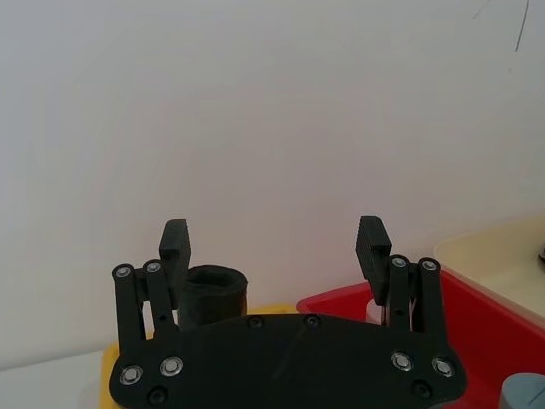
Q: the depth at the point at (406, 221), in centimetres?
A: Depth: 51.0 centimetres.
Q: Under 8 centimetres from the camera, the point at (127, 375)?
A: no
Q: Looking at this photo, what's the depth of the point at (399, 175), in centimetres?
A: The depth is 48.1 centimetres.
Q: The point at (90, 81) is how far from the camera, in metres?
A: It's 0.344 metres away.
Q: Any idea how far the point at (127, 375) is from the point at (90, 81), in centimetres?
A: Close to 31.2 centimetres.
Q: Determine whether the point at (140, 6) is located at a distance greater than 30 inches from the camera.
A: no
